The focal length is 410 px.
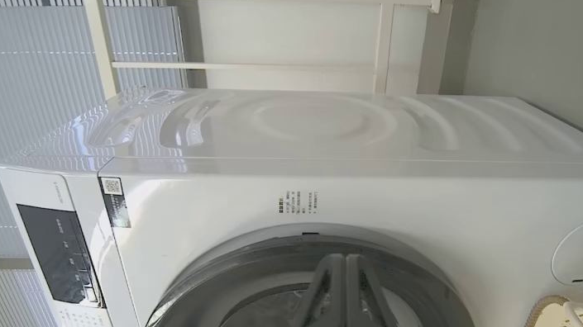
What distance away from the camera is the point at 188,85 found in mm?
1263

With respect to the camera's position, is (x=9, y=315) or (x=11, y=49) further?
(x=9, y=315)

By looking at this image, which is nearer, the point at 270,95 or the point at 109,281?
the point at 109,281

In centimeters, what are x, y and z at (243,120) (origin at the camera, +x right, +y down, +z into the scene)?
(-6.8, -6.1, 61.0)

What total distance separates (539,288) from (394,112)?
1.089 feet

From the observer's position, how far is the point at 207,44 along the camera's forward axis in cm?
122.7

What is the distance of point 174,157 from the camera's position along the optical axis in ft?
1.633

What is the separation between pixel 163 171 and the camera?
466 millimetres

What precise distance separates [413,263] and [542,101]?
51.7 centimetres

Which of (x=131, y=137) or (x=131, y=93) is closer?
(x=131, y=137)

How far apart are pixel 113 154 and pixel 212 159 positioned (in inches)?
4.79

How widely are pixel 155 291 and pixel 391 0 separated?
3.187 feet

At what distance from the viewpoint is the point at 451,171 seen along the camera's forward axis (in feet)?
1.489

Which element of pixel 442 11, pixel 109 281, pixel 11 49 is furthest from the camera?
pixel 11 49

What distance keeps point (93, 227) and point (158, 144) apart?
0.125m

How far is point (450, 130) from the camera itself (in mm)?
569

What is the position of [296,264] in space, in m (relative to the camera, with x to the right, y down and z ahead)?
(0.006, 0.113, 0.443)

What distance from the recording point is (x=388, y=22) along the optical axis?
1149 mm

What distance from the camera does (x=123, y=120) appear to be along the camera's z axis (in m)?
0.622

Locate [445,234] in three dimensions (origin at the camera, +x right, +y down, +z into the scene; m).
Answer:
(0.186, 0.086, 0.470)

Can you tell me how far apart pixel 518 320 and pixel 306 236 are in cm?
34.3

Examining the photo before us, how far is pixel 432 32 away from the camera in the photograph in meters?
1.180

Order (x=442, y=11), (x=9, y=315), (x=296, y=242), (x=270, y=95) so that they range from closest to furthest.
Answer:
(x=296, y=242), (x=270, y=95), (x=442, y=11), (x=9, y=315)
